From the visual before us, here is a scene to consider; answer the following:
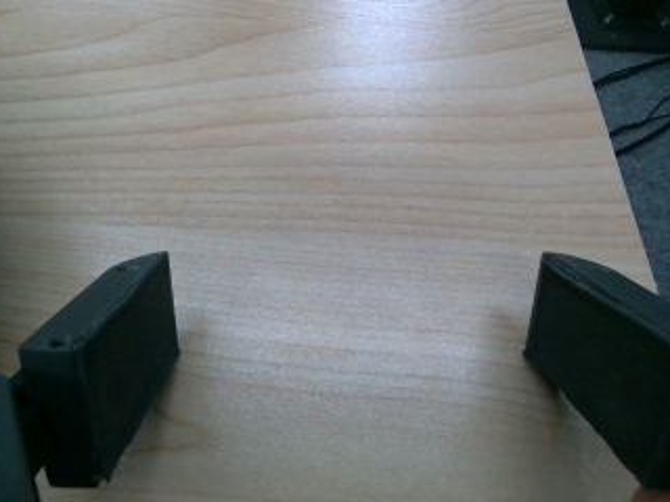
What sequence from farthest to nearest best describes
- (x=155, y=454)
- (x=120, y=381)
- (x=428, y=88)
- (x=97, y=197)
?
1. (x=428, y=88)
2. (x=97, y=197)
3. (x=155, y=454)
4. (x=120, y=381)

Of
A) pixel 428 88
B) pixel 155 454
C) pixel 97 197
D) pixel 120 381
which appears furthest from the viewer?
pixel 428 88

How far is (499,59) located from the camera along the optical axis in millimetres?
149

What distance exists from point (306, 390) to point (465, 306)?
0.042 meters

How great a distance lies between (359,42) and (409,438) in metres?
0.123

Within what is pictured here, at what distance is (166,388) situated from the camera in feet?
0.321

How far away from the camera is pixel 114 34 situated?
5.99 inches

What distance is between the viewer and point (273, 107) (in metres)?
0.138

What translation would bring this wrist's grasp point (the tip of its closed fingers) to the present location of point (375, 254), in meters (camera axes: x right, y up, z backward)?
(0.006, 0.006, -0.002)

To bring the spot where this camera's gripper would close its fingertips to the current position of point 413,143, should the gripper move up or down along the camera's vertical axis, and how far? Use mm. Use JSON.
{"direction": "up", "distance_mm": 38}

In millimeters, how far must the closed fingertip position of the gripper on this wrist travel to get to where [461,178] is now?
43

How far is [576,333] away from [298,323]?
0.057 m

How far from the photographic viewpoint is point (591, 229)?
12.0 centimetres

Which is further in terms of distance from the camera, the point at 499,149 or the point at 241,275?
the point at 499,149

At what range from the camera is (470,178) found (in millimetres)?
127

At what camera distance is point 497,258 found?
0.378 feet

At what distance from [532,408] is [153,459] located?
0.080 metres

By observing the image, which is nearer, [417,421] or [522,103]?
[417,421]

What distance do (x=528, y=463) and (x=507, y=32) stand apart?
13.4cm

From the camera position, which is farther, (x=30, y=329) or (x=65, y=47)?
(x=65, y=47)

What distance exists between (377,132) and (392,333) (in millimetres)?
61

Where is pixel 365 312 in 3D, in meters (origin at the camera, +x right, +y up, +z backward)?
(0.007, -0.014, -0.107)

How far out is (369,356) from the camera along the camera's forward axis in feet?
0.337

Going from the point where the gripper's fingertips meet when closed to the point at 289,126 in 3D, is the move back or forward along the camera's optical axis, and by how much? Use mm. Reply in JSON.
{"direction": "forward", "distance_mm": 21}

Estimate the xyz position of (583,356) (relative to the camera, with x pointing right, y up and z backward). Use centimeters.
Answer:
(4.0, -1.7, -7.5)

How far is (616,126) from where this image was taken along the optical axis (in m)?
1.040

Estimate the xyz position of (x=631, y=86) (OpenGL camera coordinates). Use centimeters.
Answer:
(69.9, 38.9, -109.9)
